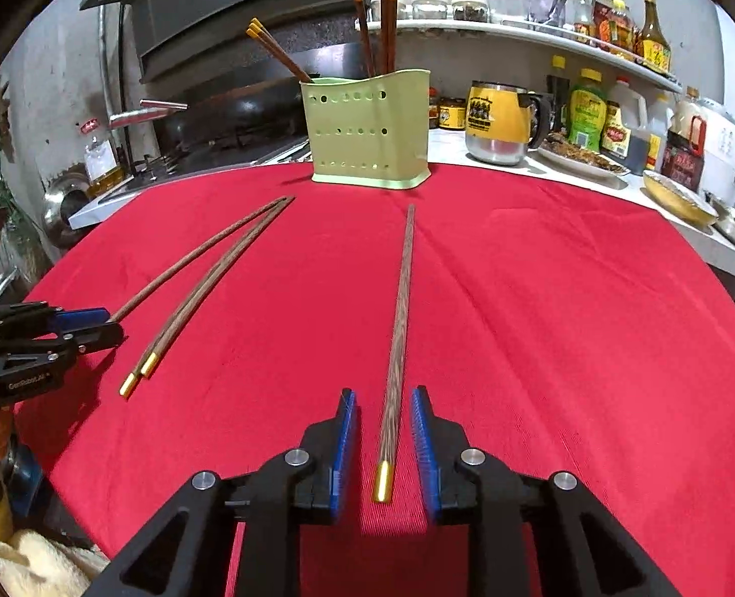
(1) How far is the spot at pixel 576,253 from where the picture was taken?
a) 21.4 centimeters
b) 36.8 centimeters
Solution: a
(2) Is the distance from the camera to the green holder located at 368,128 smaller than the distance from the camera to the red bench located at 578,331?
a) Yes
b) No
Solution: b
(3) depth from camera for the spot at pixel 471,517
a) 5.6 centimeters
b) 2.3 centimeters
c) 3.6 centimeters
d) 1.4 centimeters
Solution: a
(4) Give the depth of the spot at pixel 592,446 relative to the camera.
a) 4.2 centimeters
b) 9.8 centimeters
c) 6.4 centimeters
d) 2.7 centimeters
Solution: b
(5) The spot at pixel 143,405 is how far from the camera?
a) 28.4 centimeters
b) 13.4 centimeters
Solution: b
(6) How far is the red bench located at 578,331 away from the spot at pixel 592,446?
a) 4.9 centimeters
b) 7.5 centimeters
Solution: b
